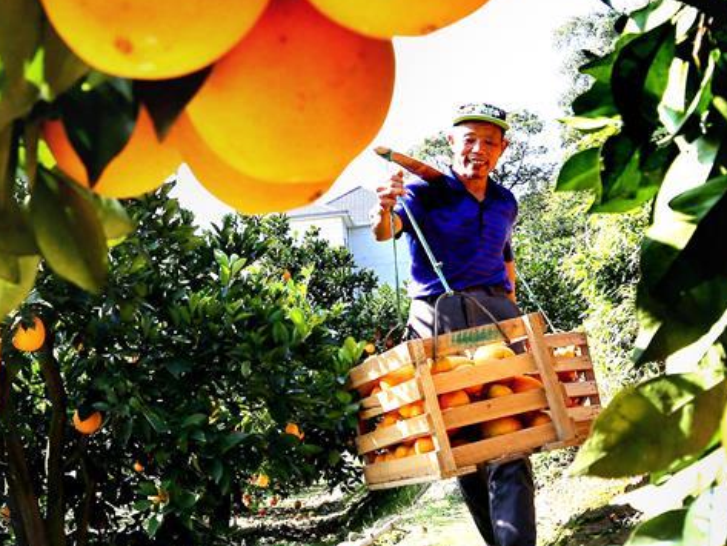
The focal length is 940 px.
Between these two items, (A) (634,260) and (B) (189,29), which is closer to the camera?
(B) (189,29)

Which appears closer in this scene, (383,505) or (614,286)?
(614,286)

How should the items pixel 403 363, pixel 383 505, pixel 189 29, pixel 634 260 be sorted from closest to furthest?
pixel 189 29 < pixel 403 363 < pixel 634 260 < pixel 383 505

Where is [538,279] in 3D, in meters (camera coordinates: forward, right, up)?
(9.24, 1.71, -0.06)

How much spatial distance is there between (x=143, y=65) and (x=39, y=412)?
4.50 metres

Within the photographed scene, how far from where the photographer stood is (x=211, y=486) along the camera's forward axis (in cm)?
399

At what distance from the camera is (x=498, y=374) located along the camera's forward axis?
133 inches

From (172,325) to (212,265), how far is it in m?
0.55

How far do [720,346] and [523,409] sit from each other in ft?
8.89

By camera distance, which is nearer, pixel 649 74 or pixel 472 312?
pixel 649 74

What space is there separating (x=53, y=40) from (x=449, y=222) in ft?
11.3

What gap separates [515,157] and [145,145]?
25.3 m

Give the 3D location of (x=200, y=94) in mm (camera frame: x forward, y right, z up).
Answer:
(444, -78, 86)

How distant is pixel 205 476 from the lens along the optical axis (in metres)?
3.81

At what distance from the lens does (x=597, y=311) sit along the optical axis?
19.0ft

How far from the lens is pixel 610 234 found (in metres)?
5.71

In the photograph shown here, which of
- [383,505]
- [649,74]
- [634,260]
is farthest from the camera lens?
[383,505]

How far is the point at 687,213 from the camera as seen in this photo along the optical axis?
0.68 m

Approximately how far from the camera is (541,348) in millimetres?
3364

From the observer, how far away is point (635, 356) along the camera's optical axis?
666 millimetres

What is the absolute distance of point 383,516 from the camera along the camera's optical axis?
7047 millimetres

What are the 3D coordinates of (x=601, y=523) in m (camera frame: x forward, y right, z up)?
(4.38, 1.09, -1.14)

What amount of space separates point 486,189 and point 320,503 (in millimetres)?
5507
